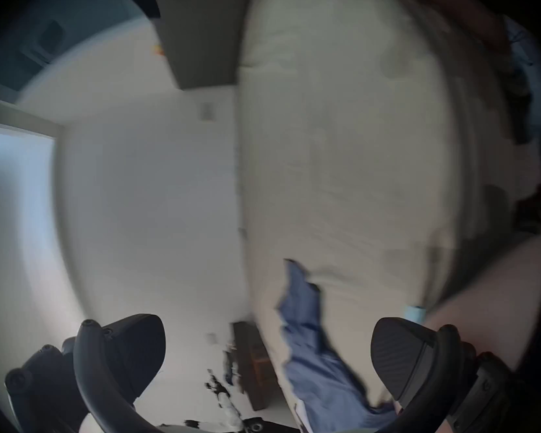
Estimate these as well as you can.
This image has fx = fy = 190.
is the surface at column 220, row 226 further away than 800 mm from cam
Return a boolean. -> true
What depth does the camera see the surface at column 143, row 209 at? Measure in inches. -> 51.3 in
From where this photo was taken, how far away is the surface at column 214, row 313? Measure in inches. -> 63.3 in
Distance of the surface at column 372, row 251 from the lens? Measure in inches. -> 7.1 in
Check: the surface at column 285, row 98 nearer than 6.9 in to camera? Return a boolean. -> false
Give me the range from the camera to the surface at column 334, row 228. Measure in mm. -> 242 mm
